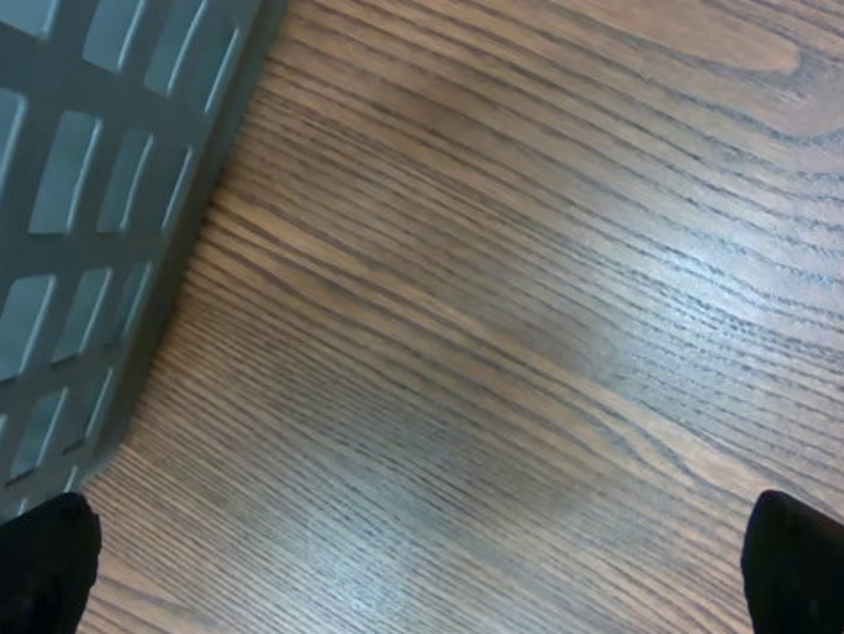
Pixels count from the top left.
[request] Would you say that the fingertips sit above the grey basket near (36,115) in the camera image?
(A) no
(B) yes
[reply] A
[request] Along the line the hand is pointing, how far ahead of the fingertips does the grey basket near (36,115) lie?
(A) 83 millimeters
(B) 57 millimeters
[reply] B
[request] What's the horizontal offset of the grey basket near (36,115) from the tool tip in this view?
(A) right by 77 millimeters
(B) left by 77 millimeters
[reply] B
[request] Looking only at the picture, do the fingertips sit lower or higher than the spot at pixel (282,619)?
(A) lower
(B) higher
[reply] B
